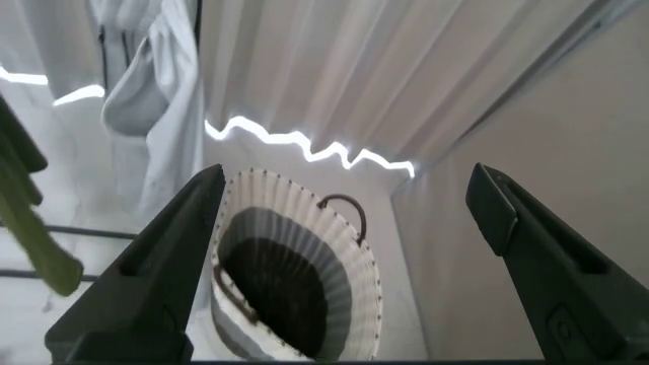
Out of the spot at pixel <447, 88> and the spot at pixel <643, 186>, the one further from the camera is the spot at pixel <447, 88>.
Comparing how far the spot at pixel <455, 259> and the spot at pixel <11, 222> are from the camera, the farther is the spot at pixel <455, 259>.
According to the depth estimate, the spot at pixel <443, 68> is 1265 mm from the camera.
